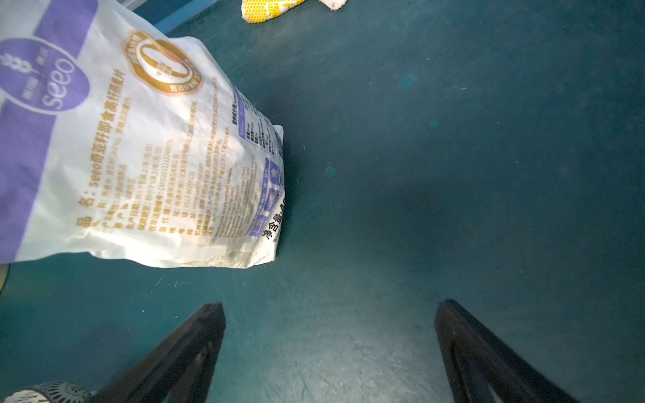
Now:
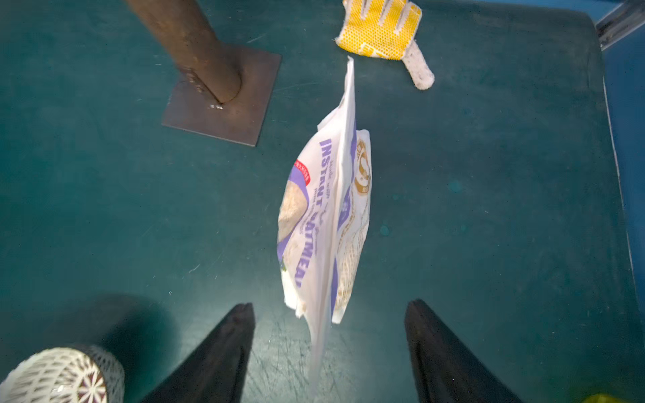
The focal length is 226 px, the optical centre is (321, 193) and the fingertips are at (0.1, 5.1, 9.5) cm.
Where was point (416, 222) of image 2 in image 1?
[368, 145]
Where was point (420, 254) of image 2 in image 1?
[381, 181]
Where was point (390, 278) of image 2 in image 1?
[350, 225]
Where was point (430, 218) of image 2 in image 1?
[384, 133]
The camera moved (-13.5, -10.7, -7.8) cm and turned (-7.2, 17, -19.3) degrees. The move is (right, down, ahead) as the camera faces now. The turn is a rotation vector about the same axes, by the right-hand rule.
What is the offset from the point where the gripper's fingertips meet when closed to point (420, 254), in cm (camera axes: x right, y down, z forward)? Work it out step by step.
Match in image 1: (381, 181)
Lens distortion: small
Without the rotation = (381, 181) rotated by (7.2, -17, 19.3) degrees = (319, 162)
Parallax in x = 319 − 420 = -101 px
Pixels from centre = 319 − 321 = -2 px
Depth = (focal length × move right − pixels from centre × move ahead) ÷ parallax = (226 × (-13.5) − (-2) × (-7.8)) ÷ (-101) = (-3051 − 15.6) ÷ (-101) = -3066.6 ÷ (-101) = 30.4 cm
Right of the camera ≈ 13.2 cm
Down from the camera ≈ 7.7 cm
From the fingertips = (right, down, depth) − fingertips = (13.2, 7.7, 30.4) − (0.1, 5.1, 9.5) = (13.1, 2.6, 20.9) cm
Between the fingers? no
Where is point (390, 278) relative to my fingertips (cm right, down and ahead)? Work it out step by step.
Match in image 1: (350, 225)
Lens distortion: small
Without the rotation = (350, 225) rotated by (7.2, -17, 19.3) degrees = (276, 193)
Parallax in x = 276 − 390 = -114 px
Pixels from centre = 276 − 321 = -45 px
Depth = (focal length × move right − pixels from centre × move ahead) ÷ parallax = (226 × (-13.5) − (-45) × (-7.8)) ÷ (-114) = (-3051 − 351) ÷ (-114) = -3402 ÷ (-114) = 29.8 cm
Right of the camera ≈ 9.1 cm
Down from the camera ≈ 10.5 cm
From the fingertips = (right, down, depth) − fingertips = (9.1, 10.5, 29.8) − (0.1, 5.1, 9.5) = (9.0, 5.4, 20.3) cm
Between the fingers? no
